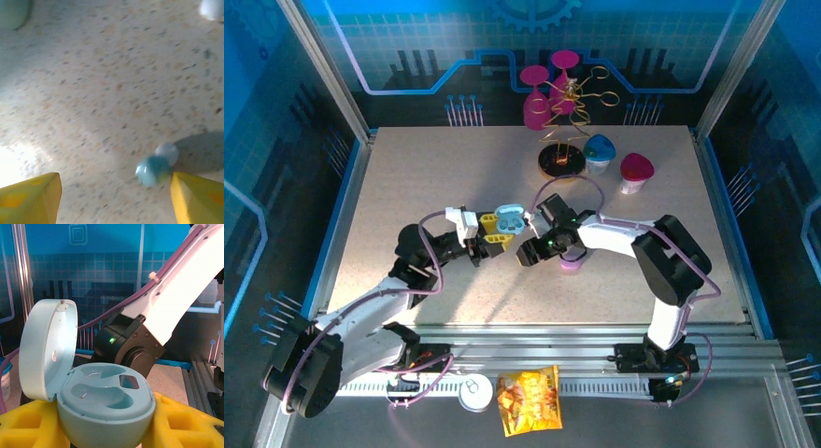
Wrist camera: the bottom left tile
The camera depth at the spot at pixel <211, 389> is fifty-seven centimetres.
Out of the spot at pixel <67, 290> and the spot at pixel <46, 427>, closest to the camera is the spot at pixel <46, 427>.
Of the spot at pixel <181, 333> and the spot at pixel <217, 417>, the camera is closer to the spot at pixel <217, 417>.
Straight-line distance, the spot at pixel <181, 333> to the spot at pixel <217, 417>: thirty-five centimetres.
Straight-line distance, the spot at pixel <212, 344> to the spot at pixel <211, 389>: twenty-one centimetres.
As far as I can tell, the spot at pixel <32, 241> is seventy-five centimetres from the camera.
The Euclidean distance from the spot at pixel <32, 241> to the spot at pixel <67, 290> measures twenty-five centimetres.
